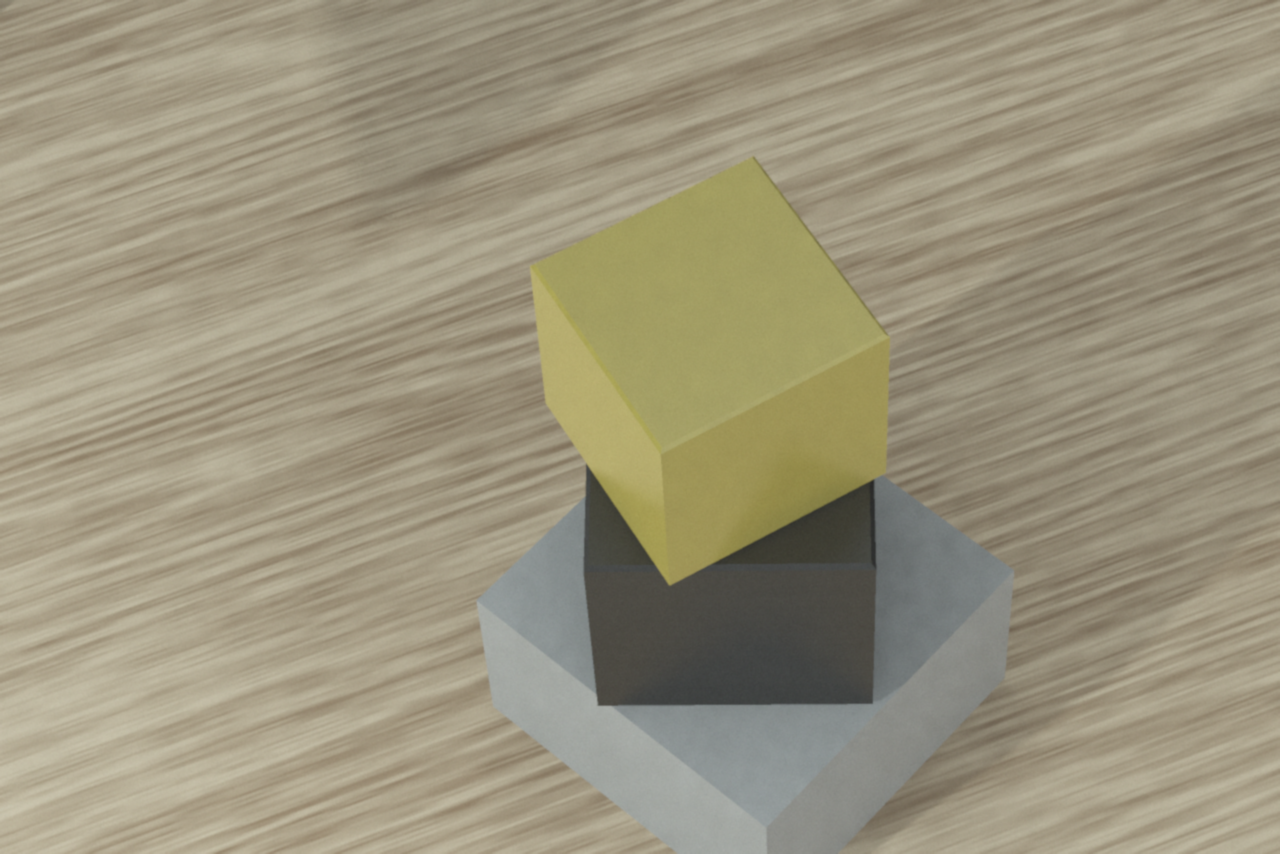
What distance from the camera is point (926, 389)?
64.4 cm

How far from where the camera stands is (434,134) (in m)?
0.679

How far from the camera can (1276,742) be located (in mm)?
604

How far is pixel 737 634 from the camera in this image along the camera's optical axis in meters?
0.552

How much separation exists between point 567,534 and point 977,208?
4.70 inches

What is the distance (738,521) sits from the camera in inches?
20.84

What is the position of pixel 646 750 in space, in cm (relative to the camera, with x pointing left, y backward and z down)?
(-0.1, -57.4, 5.1)

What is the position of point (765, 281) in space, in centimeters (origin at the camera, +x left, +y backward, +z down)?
(-1.8, -51.7, -2.1)

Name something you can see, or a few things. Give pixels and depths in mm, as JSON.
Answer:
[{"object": "cube", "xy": [713, 368], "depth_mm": 509}]

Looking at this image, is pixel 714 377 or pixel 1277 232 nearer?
pixel 714 377

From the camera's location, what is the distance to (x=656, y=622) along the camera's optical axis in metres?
0.549

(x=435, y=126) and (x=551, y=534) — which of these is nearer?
(x=551, y=534)

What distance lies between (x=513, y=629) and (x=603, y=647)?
0.029 m

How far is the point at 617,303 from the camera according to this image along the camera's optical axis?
0.516 m

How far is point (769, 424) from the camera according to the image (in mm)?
512

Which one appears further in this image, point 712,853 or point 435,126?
point 435,126

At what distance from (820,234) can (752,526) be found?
5.53 inches

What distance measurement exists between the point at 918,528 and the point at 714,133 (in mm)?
118
